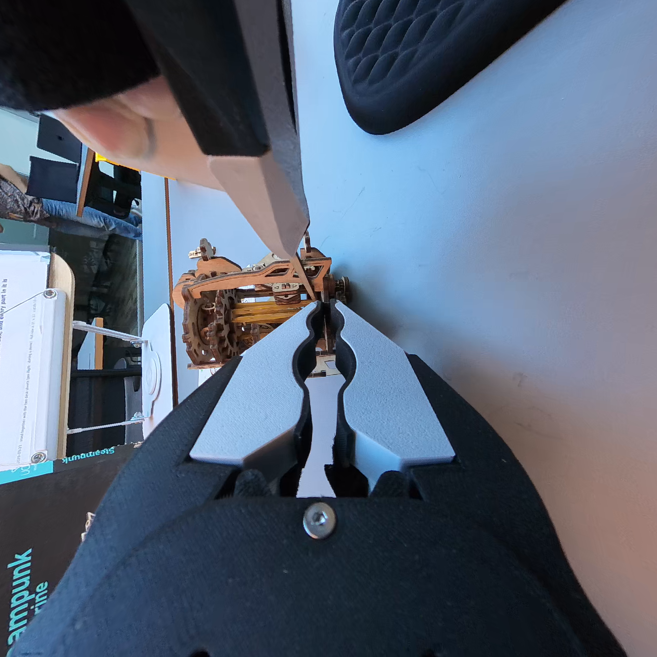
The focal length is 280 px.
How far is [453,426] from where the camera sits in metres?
0.07

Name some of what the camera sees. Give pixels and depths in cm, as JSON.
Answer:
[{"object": "model", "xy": [256, 306], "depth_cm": 15.9}, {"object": "bench", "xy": [498, 284], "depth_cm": 13.0}]

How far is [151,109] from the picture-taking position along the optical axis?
60 millimetres

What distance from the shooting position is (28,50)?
0.04m

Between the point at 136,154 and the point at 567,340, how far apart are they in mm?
159

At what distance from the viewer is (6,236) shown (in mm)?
3322

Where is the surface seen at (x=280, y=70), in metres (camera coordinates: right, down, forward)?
(-0.010, -0.053, 0.057)

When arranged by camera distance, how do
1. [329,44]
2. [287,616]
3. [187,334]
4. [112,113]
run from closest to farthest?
[287,616] < [112,113] < [187,334] < [329,44]

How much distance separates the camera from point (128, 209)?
2.52 meters

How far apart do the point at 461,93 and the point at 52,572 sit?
46.0cm

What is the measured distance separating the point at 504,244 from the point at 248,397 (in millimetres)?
130

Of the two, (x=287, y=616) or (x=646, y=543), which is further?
(x=646, y=543)

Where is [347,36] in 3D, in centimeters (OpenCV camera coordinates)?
(1.2, -19.1, 18.0)

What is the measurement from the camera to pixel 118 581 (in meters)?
0.04

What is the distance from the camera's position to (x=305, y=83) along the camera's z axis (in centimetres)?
23.7

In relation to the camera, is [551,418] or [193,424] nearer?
[193,424]

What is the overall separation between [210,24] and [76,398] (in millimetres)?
1466

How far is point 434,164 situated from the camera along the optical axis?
15.4cm
